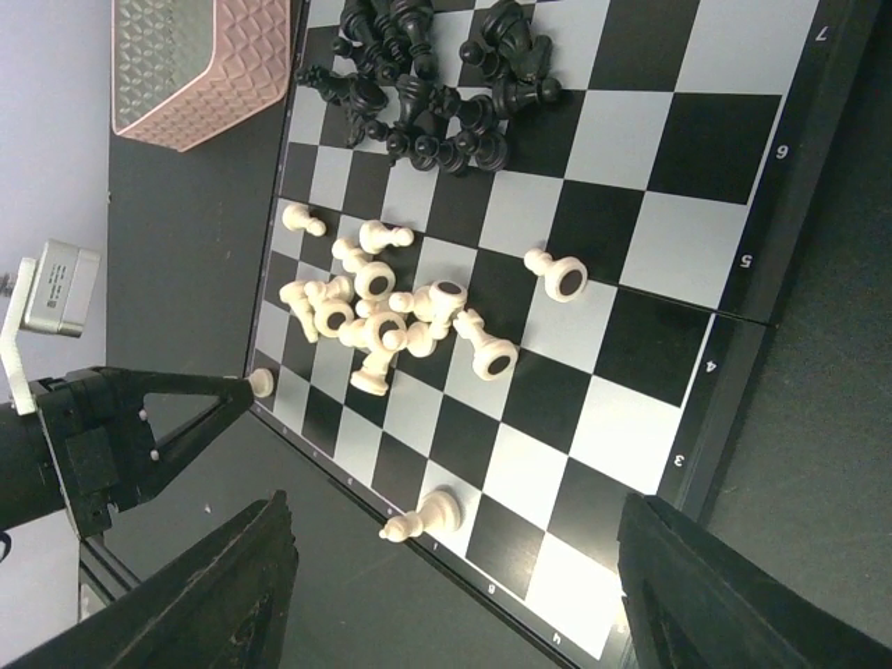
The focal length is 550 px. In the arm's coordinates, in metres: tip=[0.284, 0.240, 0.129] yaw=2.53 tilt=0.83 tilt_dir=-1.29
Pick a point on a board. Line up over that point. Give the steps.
Board: at (658, 174)
Going straight down, the gripper lands at: (667, 444)
Offset right in the image ≈ 0.000 m
Offset up in the image ≈ 0.088 m
Image right, in the arm's axes = (cos(yaw), sin(yaw)) = (cos(2.53), sin(2.53)) = (-0.819, 0.574)
Image up, in the arm's axes = (-sin(yaw), cos(yaw)) = (-0.574, -0.819)
Move = offset right * image right + offset up * image up = 0.000 * (-0.819, 0.574) + 0.088 * (-0.574, -0.819) = (-0.051, -0.072) m
Target = tip + move = (0.284, 0.240) + (-0.051, -0.072) = (0.233, 0.168) m
Length of the move = sqrt((-0.051)^2 + (-0.072)^2) = 0.088 m
Lined up before the move (within 0.02 m)? 0.088 >= 0.02, so no
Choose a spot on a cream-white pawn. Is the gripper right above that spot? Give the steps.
Cream-white pawn: at (565, 275)
Going straight down, the gripper lands at: (667, 444)
Offset right in the image ≈ -0.029 m
Offset up in the image ≈ 0.057 m
Image right, in the arm's axes = (cos(yaw), sin(yaw)) = (cos(2.53), sin(2.53)) = (-0.819, 0.574)
Image up, in the arm's axes = (-sin(yaw), cos(yaw)) = (-0.574, -0.819)
Move = offset right * image right + offset up * image up = -0.029 * (-0.819, 0.574) + 0.057 * (-0.574, -0.819) = (-0.009, -0.063) m
Target = tip + move = (0.284, 0.240) + (-0.009, -0.063) = (0.275, 0.177) m
Length of the move = sqrt((-0.009)^2 + (-0.063)^2) = 0.064 m
Lined up (within 0.02 m)? 0.064 >= 0.02, so no
